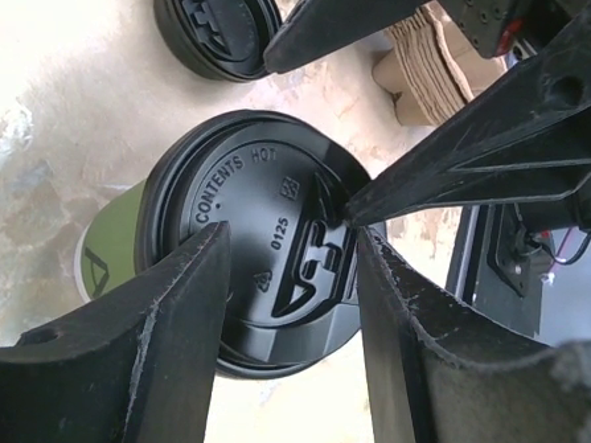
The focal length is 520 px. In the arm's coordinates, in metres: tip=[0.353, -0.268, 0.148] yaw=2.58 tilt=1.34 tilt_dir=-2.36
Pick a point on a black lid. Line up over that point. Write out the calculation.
Black lid: at (216, 9)
Where the gripper would land: (253, 248)
Gap right in the picture ≈ 0.039 m, after correcting for the viewing angle (in raw pixels, the point is left of the landing spot)
Gap up in the picture ≈ 0.173 m
Picture right, in the arm's axes = (cos(yaw), sin(yaw)) = (cos(2.58), sin(2.58)) = (-0.846, 0.533)
Picture up, in the arm's axes = (-sin(yaw), cos(yaw)) = (-0.533, -0.846)
Move = gap right × picture right + gap up × picture up = 0.039 × (-0.846, 0.533) + 0.173 × (-0.533, -0.846) = (-0.125, -0.126) m
New position = tip + move = (0.353, -0.268) + (-0.125, -0.126) = (0.228, -0.394) m
Distance to move = √((-0.125)² + (-0.126)²) = 0.177 m
Lined up already (within 0.02 m)? 0.177 ≥ 0.02, so no
